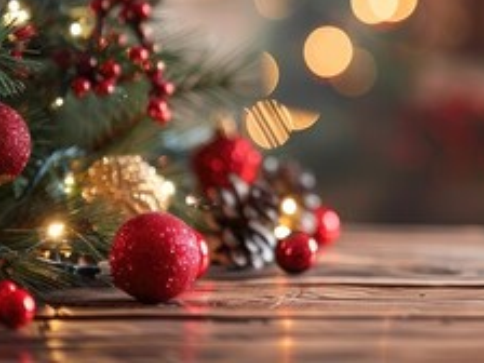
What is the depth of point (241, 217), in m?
1.317
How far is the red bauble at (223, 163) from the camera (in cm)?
142.6
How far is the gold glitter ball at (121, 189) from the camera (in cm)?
123.2
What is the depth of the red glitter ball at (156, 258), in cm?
107.5
